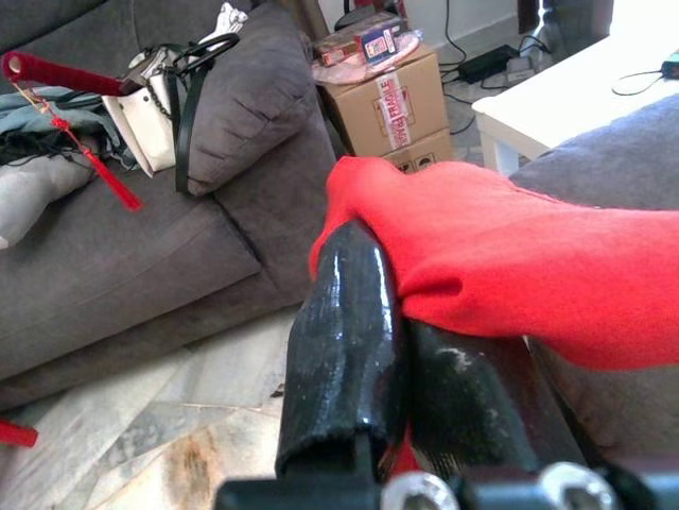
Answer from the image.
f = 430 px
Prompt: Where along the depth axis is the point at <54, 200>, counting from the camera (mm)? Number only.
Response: 904

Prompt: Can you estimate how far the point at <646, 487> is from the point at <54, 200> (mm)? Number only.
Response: 1067

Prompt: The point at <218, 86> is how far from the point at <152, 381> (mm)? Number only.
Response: 768

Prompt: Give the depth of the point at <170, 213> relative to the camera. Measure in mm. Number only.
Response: 800

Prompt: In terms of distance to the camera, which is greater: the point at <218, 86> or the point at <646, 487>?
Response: point at <218, 86>

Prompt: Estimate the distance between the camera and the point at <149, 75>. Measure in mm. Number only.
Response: 806

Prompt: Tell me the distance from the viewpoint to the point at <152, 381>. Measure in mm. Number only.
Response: 1098

